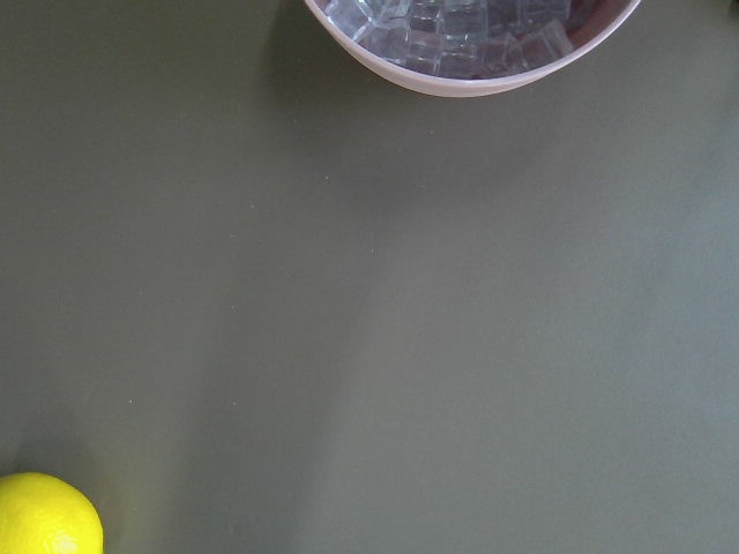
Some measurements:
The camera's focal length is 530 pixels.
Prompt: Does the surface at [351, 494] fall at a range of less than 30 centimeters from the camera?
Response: no

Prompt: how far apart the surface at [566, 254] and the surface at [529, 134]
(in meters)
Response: Just about 0.083 meters.

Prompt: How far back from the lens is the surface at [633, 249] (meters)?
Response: It's 0.348 meters away.

